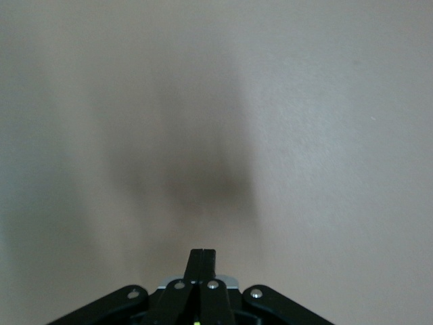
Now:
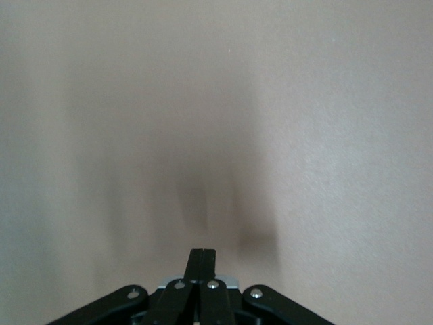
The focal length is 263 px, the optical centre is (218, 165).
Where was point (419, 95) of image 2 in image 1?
out of view
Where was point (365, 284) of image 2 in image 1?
[228, 138]
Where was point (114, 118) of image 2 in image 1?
[24, 25]
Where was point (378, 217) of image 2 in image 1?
[232, 82]
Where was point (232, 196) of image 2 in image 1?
[123, 80]
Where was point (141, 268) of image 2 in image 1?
[64, 149]
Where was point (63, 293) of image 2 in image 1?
[8, 178]
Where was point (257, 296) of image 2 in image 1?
on the gripper
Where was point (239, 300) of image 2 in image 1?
on the gripper
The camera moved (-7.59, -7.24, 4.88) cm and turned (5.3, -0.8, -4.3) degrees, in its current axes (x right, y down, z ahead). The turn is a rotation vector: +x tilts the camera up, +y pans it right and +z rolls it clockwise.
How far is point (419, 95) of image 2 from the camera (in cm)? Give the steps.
Match in image 1: out of view, so can't triangulate
Depth by eye ≈ 14.5 cm
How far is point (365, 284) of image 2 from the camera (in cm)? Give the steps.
Match in image 1: (228, 138)
Lens distortion: small
With the camera's turn undone = (228, 138) rotated by (-5.3, 0.8, 4.3) degrees = (233, 163)
Disparity in x = 233 - 365 = -132 px
Pixels from centre = 233 - 218 = 15 px
Depth = (focal length × move right - pixels from centre × move ahead) / disparity = (263 × (-7.59) - 15 × 4.88) / (-132) = (-1996.17 - 73.2) / (-132) = -2069.37 / (-132) = 15.7 cm
